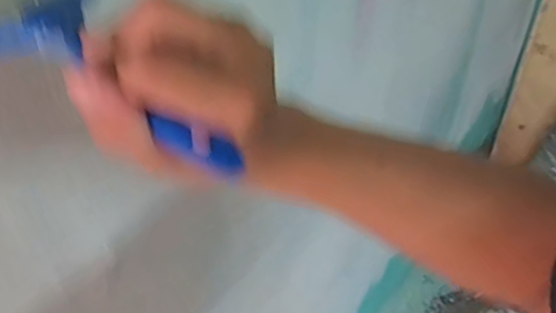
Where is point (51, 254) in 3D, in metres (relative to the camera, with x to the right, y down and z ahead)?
(-0.169, 0.072, 0.444)

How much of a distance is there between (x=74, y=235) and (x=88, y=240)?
0.020 metres

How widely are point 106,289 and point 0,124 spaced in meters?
0.228

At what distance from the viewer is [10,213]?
0.393 m

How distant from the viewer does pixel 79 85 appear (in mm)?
237

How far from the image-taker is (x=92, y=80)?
0.235 metres

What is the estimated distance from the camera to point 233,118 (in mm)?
253

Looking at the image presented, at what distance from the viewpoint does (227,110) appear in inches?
9.89

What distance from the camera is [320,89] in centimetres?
71.5

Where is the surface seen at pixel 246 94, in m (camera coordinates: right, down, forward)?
(-0.014, -0.027, 0.251)

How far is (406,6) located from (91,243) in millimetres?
563

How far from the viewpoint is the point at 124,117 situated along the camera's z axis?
24.5cm

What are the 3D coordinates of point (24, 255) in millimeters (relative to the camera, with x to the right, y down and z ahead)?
(-180, 69, 421)

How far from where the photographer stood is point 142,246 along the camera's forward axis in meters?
0.553

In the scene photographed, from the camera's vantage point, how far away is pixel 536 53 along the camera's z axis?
1.768 metres

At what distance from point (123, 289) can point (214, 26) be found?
1.258 feet
